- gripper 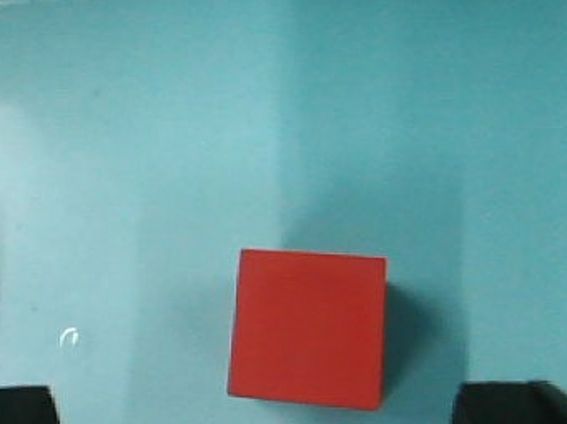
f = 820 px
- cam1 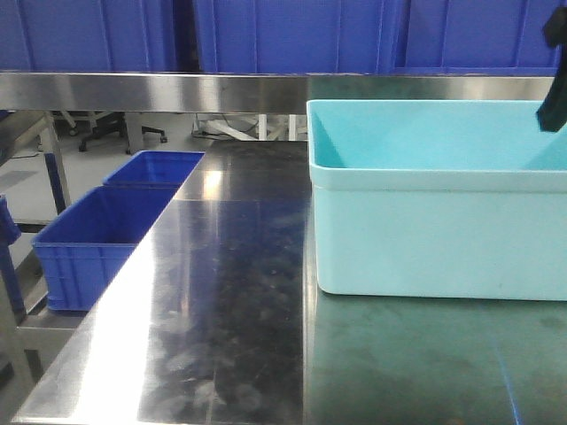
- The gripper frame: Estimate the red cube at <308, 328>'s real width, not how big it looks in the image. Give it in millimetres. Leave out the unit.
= 35
